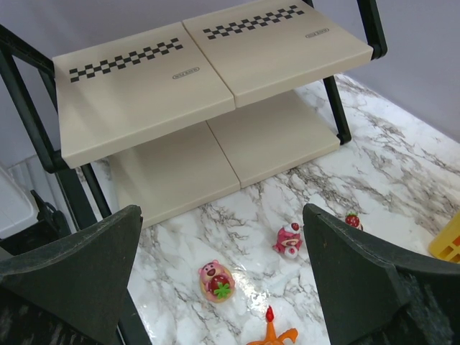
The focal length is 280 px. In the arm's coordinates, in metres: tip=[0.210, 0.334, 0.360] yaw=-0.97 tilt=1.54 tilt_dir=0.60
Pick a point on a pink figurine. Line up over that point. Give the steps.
Pink figurine: at (288, 244)
Where the gripper would land: (241, 328)
Gap right in the picture ≈ 0.081 m
Gap up in the picture ≈ 0.112 m
Picture right, in the arm's axes = (cos(yaw), sin(yaw)) = (cos(-0.97), sin(-0.97)) = (0.565, -0.825)
Picture up, in the arm's axes = (-sin(yaw), cos(yaw)) = (0.825, 0.565)
Move = gap right × picture right + gap up × picture up = 0.081 × (0.565, -0.825) + 0.112 × (0.825, 0.565) = (0.138, -0.004) m
Goal = tip + move = (0.210, 0.334) + (0.138, -0.004) = (0.348, 0.330) m
Length of the move = √(0.138² + (-0.004)²) = 0.138 m
Lined up before moving (within 0.02 m)? 0.138 ≥ 0.02, so no
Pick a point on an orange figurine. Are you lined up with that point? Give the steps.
Orange figurine: at (291, 334)
Where the gripper would land: (241, 328)
Gap right in the picture ≈ 0.070 m
Gap up in the picture ≈ -0.014 m
Picture right, in the arm's axes = (cos(yaw), sin(yaw)) = (cos(-0.97), sin(-0.97)) = (0.565, -0.825)
Picture up, in the arm's axes = (-sin(yaw), cos(yaw)) = (0.825, 0.565)
Move = gap right × picture right + gap up × picture up = 0.070 × (0.565, -0.825) + (-0.014) × (0.825, 0.565) = (0.028, -0.066) m
Goal = tip + move = (0.210, 0.334) + (0.028, -0.066) = (0.238, 0.268) m
Length of the move = √(0.028² + (-0.066)²) = 0.072 m
Lined up (within 0.02 m)? 0.072 ≥ 0.02, so no
